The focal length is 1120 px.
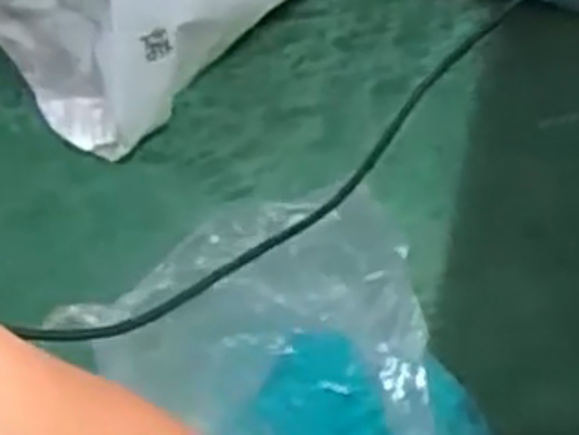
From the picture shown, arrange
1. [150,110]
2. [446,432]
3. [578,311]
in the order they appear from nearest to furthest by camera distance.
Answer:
[446,432], [578,311], [150,110]

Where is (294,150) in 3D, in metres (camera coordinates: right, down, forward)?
(0.008, -0.097, 1.619)

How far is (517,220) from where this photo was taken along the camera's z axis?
1.529 m

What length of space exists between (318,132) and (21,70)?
17.95 inches

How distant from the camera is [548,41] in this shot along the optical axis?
1.646 m

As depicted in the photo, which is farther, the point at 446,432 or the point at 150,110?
the point at 150,110

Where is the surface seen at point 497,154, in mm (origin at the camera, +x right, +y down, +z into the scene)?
(297, -90, 1595)

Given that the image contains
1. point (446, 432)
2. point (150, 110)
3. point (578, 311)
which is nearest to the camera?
point (446, 432)

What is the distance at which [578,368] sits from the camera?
136.5 centimetres

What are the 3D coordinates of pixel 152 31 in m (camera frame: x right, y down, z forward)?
(-0.185, -0.250, 1.500)

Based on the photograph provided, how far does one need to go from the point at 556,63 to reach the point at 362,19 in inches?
12.57

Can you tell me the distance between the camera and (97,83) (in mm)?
1588

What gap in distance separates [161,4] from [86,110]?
0.708ft

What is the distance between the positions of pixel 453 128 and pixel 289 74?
10.17 inches

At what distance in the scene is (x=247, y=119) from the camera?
1.647 metres

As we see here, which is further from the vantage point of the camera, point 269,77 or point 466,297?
point 269,77

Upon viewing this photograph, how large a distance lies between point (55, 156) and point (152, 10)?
0.318 m

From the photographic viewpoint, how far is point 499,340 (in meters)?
1.422

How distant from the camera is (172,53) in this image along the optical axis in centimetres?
151.9

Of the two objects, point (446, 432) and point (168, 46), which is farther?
point (168, 46)

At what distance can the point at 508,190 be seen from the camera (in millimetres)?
1554

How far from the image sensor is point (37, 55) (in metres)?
1.608

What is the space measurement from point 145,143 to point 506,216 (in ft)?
1.731
